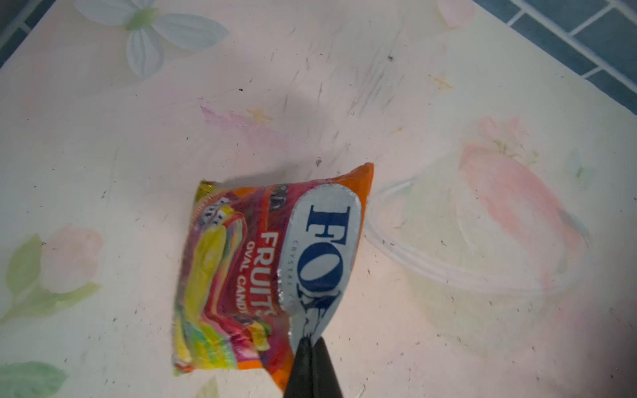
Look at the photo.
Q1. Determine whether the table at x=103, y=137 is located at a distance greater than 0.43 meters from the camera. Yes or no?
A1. No.

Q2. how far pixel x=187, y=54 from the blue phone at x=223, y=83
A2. I don't see the blue phone anywhere in the frame.

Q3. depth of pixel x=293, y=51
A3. 0.216 meters.

